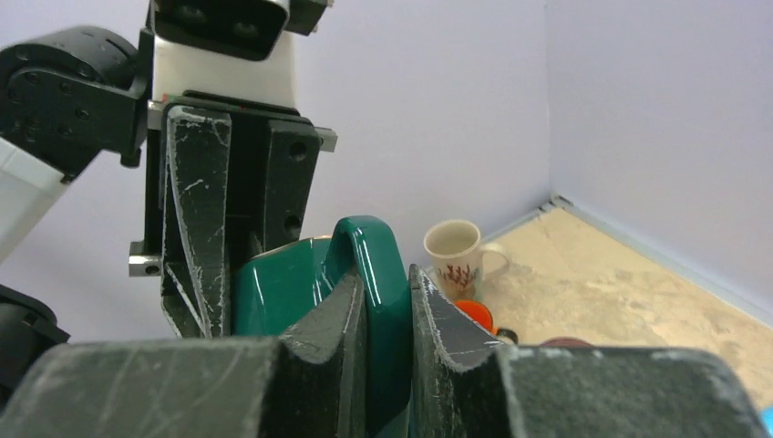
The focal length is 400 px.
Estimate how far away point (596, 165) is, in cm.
75.1
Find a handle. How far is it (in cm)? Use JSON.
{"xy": [492, 248], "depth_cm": 63.2}
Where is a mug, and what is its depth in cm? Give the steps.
Pixel: (452, 266)
Endpoints: (430, 228), (482, 279)
Span in the image = sqrt((482 - 430)^2 + (279 - 228)^2) = 73 px
Physical span: about 12.2 cm
Distance = focal length * physical span / span in the image = 400 * 12.2 / 73 = 66.8 cm
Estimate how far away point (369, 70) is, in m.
0.624
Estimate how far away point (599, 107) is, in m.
0.684
